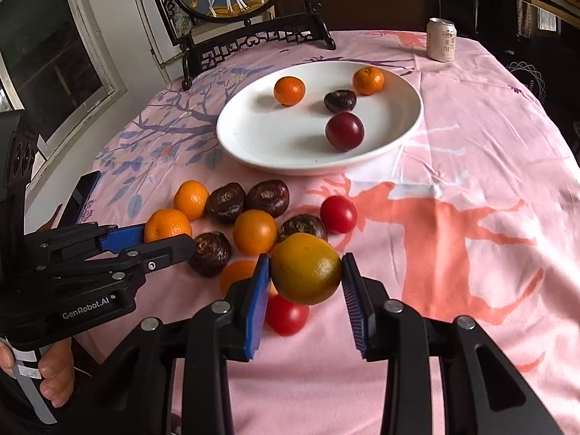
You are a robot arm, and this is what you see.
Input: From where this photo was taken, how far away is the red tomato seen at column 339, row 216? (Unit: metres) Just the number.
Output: 0.187
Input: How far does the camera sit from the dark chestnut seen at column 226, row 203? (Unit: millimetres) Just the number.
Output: 220
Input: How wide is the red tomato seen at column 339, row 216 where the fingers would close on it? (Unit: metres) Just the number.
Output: 0.029
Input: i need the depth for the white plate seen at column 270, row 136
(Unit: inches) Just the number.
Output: 11.5
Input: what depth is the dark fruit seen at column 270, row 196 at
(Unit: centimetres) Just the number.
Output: 21.7
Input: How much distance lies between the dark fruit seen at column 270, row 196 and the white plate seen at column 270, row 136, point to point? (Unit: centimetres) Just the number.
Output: 10.5
